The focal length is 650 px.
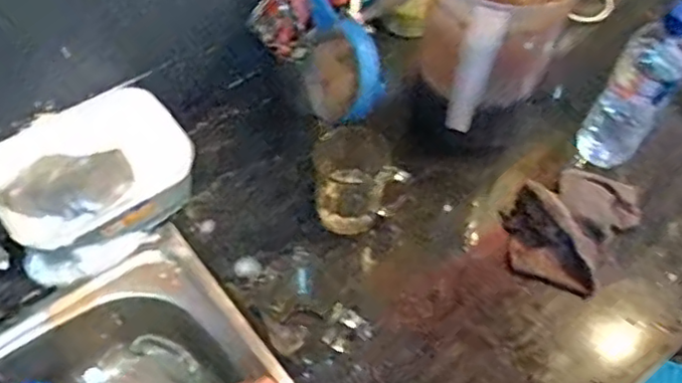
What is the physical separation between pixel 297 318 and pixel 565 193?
330mm

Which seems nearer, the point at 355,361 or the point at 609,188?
the point at 355,361

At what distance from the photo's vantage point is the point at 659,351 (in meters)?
0.686

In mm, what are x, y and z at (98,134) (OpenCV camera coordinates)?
(-272, -64, 736)

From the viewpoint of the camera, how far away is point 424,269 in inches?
29.75

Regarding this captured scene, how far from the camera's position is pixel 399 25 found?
92.4 cm

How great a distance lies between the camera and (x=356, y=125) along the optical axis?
2.342 ft

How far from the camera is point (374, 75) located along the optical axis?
666 mm

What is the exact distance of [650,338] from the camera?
69.6 centimetres

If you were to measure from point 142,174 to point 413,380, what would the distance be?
1.209 feet

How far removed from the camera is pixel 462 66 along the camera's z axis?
65.6 centimetres

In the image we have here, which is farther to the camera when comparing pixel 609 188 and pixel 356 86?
pixel 609 188

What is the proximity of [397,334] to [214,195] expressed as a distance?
0.271 m

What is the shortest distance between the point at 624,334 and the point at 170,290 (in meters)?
0.496

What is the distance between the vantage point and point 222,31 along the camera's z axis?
2.594 ft

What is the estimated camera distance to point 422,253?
2.514 ft

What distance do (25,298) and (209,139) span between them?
10.81 inches

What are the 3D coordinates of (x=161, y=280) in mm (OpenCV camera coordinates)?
(-196, 98, 712)

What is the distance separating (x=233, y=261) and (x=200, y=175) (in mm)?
136

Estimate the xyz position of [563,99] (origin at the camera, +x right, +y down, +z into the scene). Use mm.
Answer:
(294, -122, 855)
